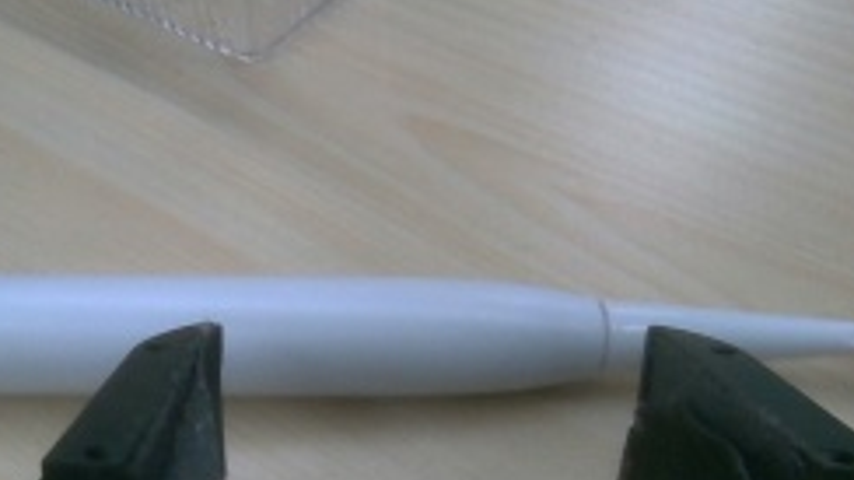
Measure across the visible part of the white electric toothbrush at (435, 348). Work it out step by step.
Physical size ≈ 2.4 cm
Edges: (435, 278), (435, 394)
Apparent size = 394 - 278 = 116 px
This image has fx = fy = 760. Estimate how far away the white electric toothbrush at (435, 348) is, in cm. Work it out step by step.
Depth = focal length × physical size / apparent size = 760 × 2.4 / 116 = 15.7 cm
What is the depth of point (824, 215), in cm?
19.2
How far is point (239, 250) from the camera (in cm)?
18.9
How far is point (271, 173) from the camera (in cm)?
20.4
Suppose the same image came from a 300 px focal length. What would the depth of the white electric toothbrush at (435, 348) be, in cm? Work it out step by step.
Depth = focal length × physical size / apparent size = 300 × 2.4 / 116 = 6.2 cm
